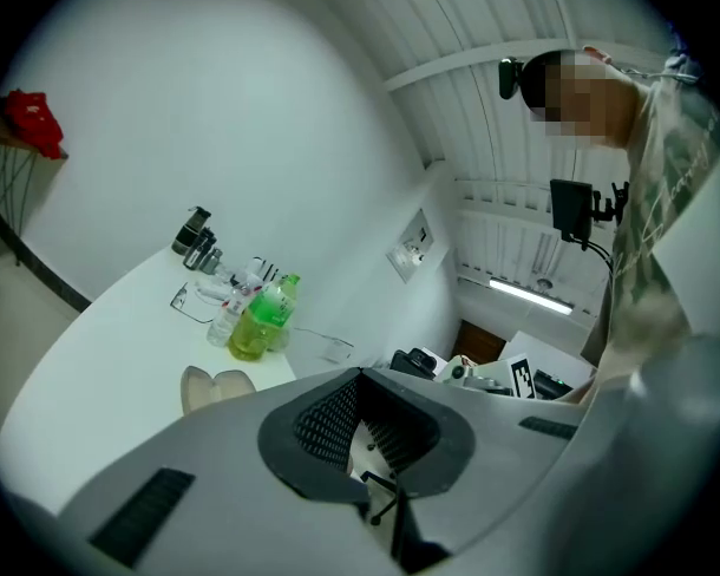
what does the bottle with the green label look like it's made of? clear plastic
Give the 3D distance separating the case at <215, 387> and pixel <469, 275>. (in metres) 3.61
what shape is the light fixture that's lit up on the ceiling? long, thin and straight
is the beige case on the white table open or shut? open
